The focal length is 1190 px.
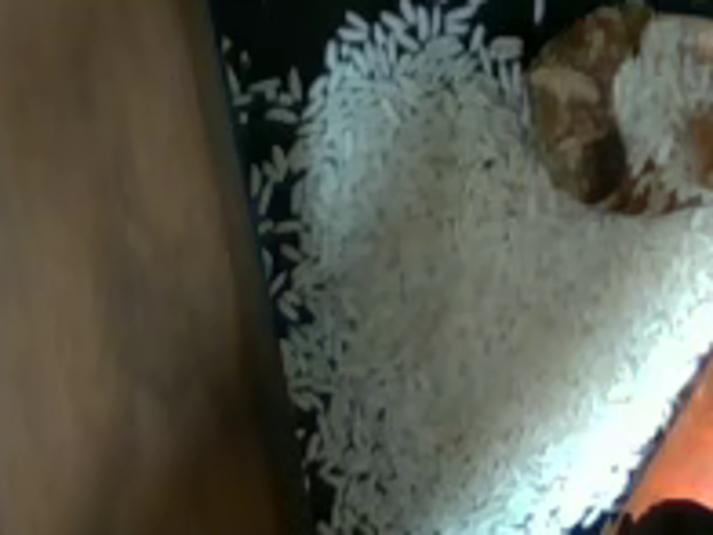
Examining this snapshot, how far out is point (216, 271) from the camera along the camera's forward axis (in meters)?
0.241

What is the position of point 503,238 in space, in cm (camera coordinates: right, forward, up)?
(2.9, 25.9, 0.7)

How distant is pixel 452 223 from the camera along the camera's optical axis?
0.831 ft

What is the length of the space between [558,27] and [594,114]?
22mm

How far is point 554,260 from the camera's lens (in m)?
0.265

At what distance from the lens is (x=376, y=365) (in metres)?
0.260

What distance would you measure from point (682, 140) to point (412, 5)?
57 millimetres

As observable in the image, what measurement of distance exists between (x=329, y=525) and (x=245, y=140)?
92mm

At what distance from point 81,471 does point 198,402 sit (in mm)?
28

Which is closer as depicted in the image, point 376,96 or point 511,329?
point 376,96

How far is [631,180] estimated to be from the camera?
0.244 m

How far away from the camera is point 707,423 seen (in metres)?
0.285

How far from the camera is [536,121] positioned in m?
0.243

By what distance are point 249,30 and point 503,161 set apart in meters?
0.061

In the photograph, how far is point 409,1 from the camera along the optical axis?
23.3cm

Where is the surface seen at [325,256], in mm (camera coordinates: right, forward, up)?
(-7, 245, 2)

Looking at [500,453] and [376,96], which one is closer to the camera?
[376,96]

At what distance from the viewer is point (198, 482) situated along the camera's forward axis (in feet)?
0.843

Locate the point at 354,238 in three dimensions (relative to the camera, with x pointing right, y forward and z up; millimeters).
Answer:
(-1, 246, 6)

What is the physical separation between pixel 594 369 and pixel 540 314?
0.068 ft
